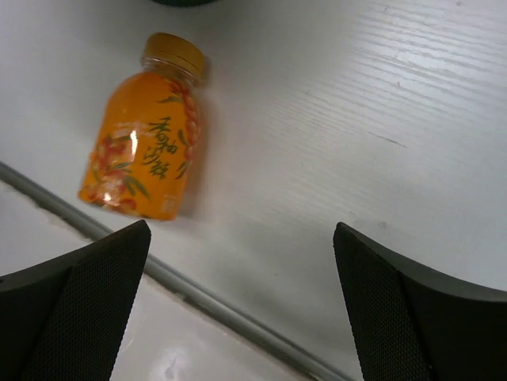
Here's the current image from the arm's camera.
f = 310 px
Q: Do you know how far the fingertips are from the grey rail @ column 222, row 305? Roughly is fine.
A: 11 centimeters
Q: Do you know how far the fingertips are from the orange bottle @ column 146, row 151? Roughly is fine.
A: 7 centimeters
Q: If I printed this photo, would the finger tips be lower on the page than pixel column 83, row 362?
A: no
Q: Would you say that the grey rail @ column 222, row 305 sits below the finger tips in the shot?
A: yes
